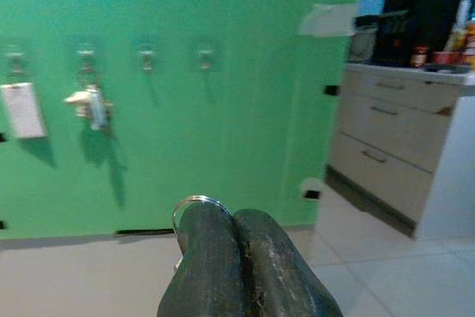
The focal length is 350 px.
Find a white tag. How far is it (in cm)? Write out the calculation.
Pixel: (18, 96)
Edges: (15, 83), (30, 137)
Size in pixels = sqrt((30 - 15)**2 + (137 - 83)**2) = 56 px
Actual size ~ 7.4 cm
Distance from the camera = focal length * actual size / size in pixels = 350 * 7.4 / 56 = 46.2 cm
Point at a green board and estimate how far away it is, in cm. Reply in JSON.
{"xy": [236, 131], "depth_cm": 55.0}
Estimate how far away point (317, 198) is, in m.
0.624
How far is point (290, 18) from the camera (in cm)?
49.4
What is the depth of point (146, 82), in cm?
50.1
